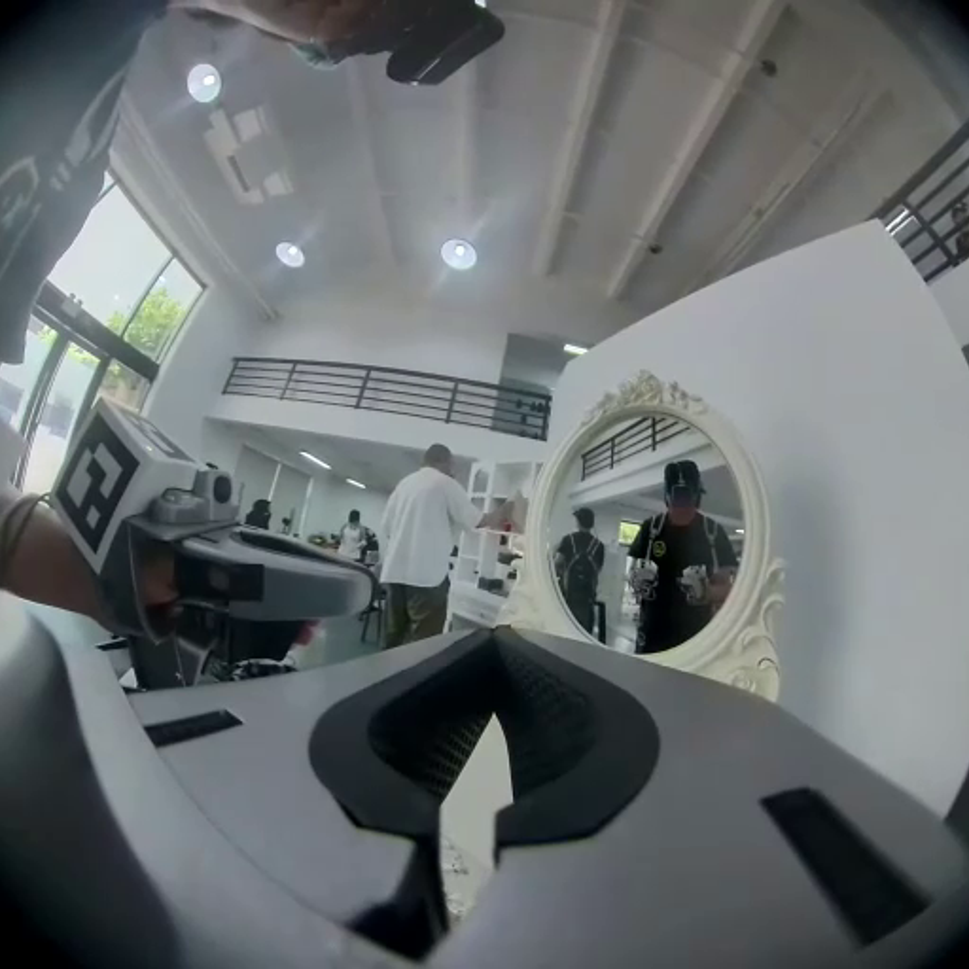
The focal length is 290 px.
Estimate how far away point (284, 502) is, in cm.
491.8
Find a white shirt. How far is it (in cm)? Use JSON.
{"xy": [428, 510], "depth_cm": 158.8}
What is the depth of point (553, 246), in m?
3.399
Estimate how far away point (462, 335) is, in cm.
404.7
